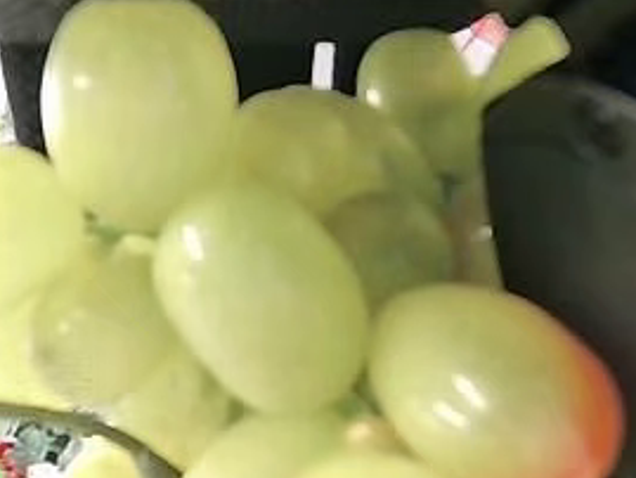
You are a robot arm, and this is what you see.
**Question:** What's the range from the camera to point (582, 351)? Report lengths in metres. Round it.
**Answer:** 0.07 m from the camera.

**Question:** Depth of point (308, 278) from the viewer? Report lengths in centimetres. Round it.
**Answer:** Around 7 cm.

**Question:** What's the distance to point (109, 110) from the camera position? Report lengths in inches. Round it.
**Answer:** 3 in, roughly.

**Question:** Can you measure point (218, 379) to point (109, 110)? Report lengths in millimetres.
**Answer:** 30 mm or so.

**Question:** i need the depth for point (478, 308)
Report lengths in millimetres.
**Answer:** Estimated at 72 mm.

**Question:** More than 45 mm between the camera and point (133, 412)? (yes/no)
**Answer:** yes

